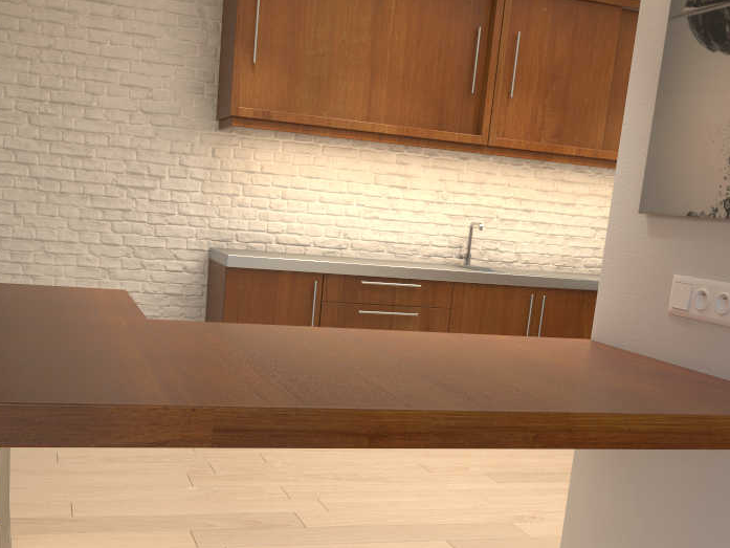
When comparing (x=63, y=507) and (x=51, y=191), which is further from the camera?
(x=51, y=191)

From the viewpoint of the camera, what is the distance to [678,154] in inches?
100

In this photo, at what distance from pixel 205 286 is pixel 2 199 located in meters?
1.33

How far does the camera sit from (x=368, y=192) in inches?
247

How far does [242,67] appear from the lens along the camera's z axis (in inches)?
216

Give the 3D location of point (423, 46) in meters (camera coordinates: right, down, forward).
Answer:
(0.36, -1.39, 5.89)

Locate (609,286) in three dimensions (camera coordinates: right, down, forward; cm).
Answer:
(74, 4, 283)

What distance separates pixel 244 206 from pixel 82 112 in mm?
1135

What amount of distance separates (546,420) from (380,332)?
0.94 meters

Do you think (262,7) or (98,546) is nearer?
(98,546)

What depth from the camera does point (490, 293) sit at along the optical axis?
5983 millimetres

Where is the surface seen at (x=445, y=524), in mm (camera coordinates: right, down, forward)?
(337, 1038, 3716)

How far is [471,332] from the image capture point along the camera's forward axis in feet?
19.6

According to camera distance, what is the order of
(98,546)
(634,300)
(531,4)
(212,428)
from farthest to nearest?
(531,4), (98,546), (634,300), (212,428)

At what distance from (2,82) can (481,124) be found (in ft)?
9.58

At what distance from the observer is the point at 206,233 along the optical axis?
5.93 meters

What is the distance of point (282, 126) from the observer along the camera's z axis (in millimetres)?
5591

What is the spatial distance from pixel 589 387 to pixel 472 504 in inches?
84.6

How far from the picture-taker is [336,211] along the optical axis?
621cm

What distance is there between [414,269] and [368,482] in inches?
73.9

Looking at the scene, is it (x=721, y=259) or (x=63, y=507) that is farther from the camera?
(x=63, y=507)

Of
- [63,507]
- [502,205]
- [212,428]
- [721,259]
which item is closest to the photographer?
[212,428]

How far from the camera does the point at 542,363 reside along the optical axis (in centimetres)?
231
